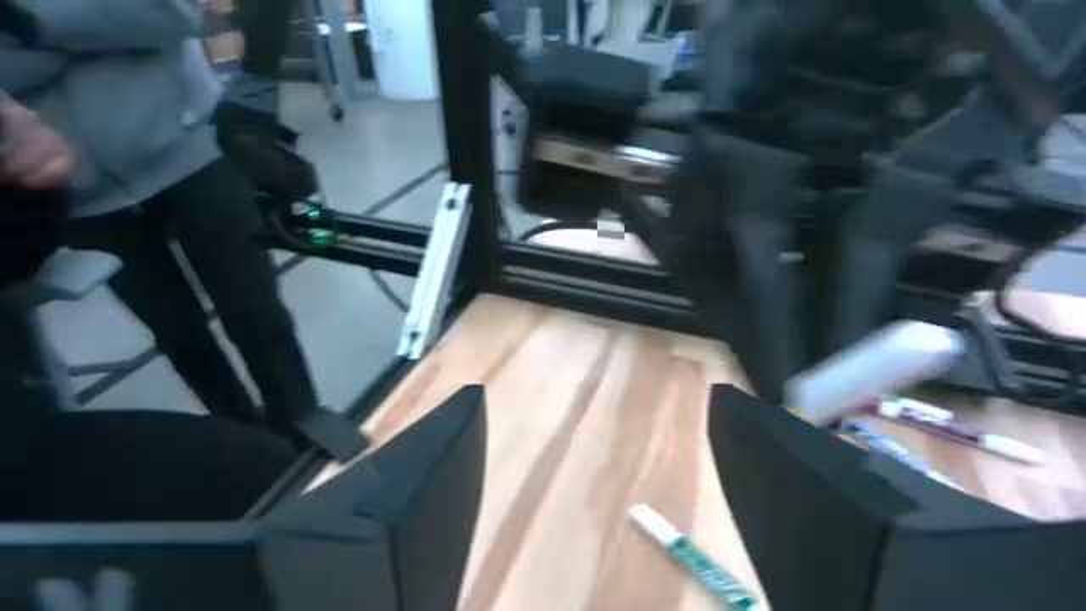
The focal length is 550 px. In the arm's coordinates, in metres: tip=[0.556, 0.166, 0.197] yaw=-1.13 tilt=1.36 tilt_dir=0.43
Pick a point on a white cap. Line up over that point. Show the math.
White cap: at (647, 518)
Where the gripper would land: below the picture
Gap right in the picture ≈ 0.058 m
Gap up in the picture ≈ 0.122 m
Picture right, in the arm's axes = (cos(yaw), sin(yaw)) = (cos(-1.13), sin(-1.13)) = (0.427, -0.904)
Picture up, in the arm's axes = (-sin(yaw), cos(yaw)) = (0.904, 0.427)
Move = gap right · picture right + gap up · picture up = 0.058 · (0.427, -0.904) + 0.122 · (0.904, 0.427) = (0.135, 0.000) m
New position = tip + move = (0.556, 0.166) + (0.135, 0.000) = (0.691, 0.166) m
Length of the move = √(0.135² + 0.000²) = 0.135 m
Lined up to begin with (within 0.02 m)? 0.135 ≥ 0.02, so no
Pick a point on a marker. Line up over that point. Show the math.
Marker: at (718, 582)
Where the gripper would land: below the picture
Gap right in the picture ≈ 0.088 m
Gap up in the picture ≈ 0.082 m
Picture right, in the arm's axes = (cos(yaw), sin(yaw)) = (cos(-1.13), sin(-1.13)) = (0.427, -0.904)
Picture up, in the arm's axes = (-sin(yaw), cos(yaw)) = (0.904, 0.427)
Move = gap right · picture right + gap up · picture up = 0.088 · (0.427, -0.904) + 0.082 · (0.904, 0.427) = (0.112, -0.045) m
New position = tip + move = (0.556, 0.166) + (0.112, -0.045) = (0.668, 0.121) m
Length of the move = √(0.112² + (-0.045)²) = 0.121 m
Lined up to begin with (within 0.02 m)? 0.121 ≥ 0.02, so no
